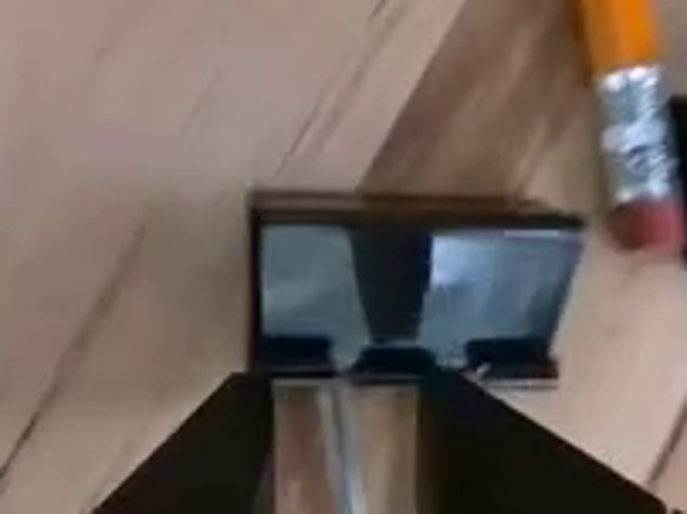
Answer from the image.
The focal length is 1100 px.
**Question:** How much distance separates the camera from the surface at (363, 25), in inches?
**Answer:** 4.7

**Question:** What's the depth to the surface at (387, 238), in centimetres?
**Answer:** 10.6

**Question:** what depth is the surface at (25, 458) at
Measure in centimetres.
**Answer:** 10.9

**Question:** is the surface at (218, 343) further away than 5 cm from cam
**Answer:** yes

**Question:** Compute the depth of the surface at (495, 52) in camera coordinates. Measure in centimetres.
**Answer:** 12.1

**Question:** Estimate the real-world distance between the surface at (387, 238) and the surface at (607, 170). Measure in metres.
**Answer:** 0.031

